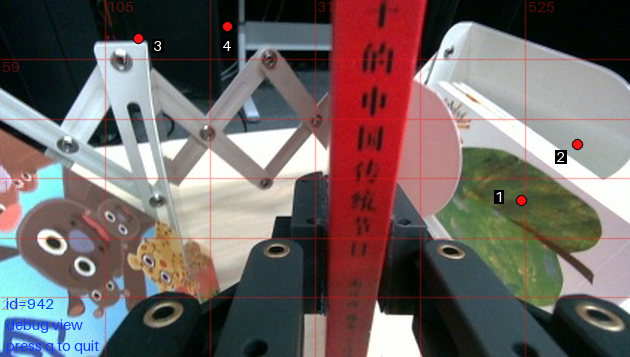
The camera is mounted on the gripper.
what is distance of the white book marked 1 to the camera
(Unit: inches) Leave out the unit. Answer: 7.7
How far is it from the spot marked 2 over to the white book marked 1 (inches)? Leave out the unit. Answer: 2.0
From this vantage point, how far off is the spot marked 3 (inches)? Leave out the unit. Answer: 61.5
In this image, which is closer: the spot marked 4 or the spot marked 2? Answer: spot marked 2
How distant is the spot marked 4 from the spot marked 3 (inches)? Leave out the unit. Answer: 30.5
